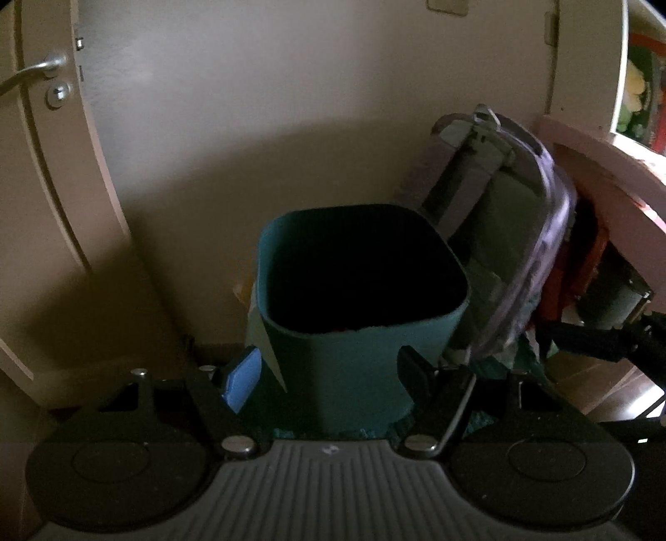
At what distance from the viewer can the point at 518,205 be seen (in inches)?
13.57

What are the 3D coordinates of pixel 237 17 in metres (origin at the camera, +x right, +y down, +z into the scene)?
(-0.154, -0.445, 0.377)

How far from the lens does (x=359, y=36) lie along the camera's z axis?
0.43m

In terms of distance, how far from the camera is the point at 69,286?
1.788 feet

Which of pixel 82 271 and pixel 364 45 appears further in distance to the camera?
pixel 82 271

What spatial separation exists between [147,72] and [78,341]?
27.33 inches

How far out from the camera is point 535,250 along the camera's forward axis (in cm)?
35.1

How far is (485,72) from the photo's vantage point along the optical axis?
18.41 inches

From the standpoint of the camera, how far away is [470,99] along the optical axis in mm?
512

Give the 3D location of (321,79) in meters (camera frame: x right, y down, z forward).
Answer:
(-0.013, -0.354, 0.478)

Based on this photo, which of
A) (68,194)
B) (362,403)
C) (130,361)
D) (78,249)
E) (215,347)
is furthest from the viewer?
(215,347)

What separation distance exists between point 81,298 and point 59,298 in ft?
0.22

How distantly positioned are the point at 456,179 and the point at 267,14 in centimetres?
42.5

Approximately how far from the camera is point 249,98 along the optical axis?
486 millimetres

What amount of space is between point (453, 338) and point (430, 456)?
45.2cm

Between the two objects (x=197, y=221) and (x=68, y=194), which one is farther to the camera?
(x=197, y=221)

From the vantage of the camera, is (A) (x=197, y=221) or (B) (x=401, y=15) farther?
(A) (x=197, y=221)

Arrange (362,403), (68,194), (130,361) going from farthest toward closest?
(130,361) → (68,194) → (362,403)

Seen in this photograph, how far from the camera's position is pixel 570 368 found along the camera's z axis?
0.86 m

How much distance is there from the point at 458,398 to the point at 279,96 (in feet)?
1.85

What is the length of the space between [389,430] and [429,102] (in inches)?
23.44

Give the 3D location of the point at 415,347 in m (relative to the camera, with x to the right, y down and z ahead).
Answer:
(0.083, 0.066, 0.287)

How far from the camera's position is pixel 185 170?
560 mm
